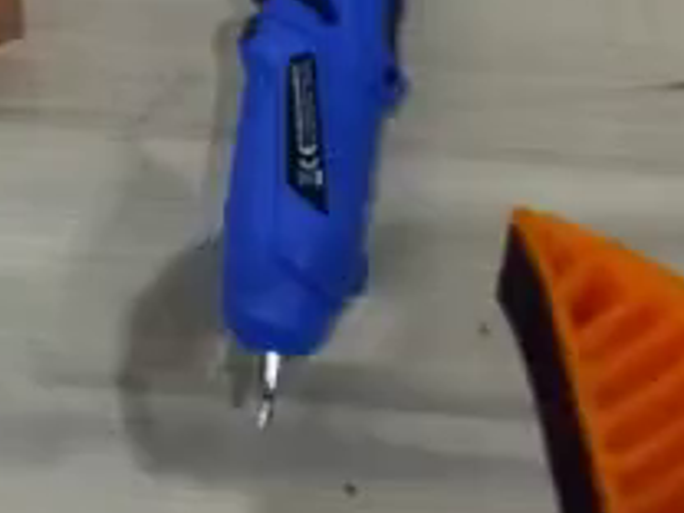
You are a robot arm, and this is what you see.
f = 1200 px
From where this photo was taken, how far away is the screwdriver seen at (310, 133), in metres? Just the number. 0.386
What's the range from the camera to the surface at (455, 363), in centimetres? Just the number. 43.4
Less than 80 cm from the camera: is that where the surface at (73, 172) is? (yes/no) Yes.
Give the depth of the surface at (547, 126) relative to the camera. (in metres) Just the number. 0.439
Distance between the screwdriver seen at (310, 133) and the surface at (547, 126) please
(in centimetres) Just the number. 9.8
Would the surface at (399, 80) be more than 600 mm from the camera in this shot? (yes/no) No.
